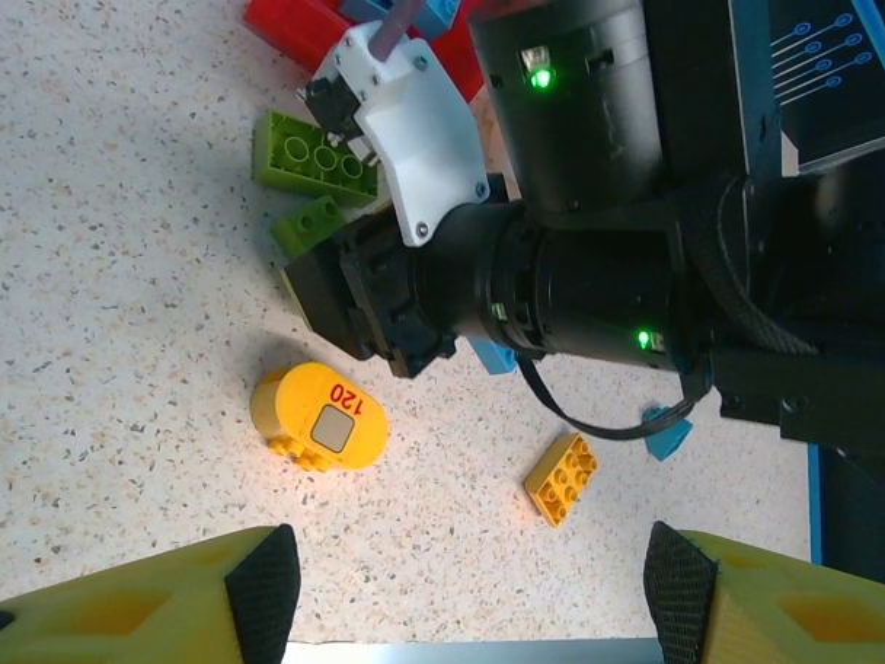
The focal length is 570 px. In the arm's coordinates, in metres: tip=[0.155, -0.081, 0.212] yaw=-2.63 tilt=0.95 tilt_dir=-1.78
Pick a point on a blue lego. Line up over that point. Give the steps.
Blue lego: at (497, 367)
Spot straight below the gripper: (154, 491)
Offset right in the picture ≈ 0.197 m
Offset up in the picture ≈ 0.074 m
Picture right, in the arm's axes = (cos(yaw), sin(yaw)) = (cos(-2.63), sin(-2.63)) = (-0.872, -0.490)
Picture up, in the arm's axes = (-sin(yaw), cos(yaw)) = (0.490, -0.872)
Move = offset right × picture right + offset up × picture up = 0.197 × (-0.872, -0.490) + 0.074 × (0.490, -0.872) = (-0.136, -0.161) m
New position = tip + move = (0.155, -0.081) + (-0.136, -0.161) = (0.019, -0.242) m
Length of the move = √((-0.136)² + (-0.161)²) = 0.211 m
Lined up before the move (within 0.02 m)? 0.211 ≥ 0.02, so no
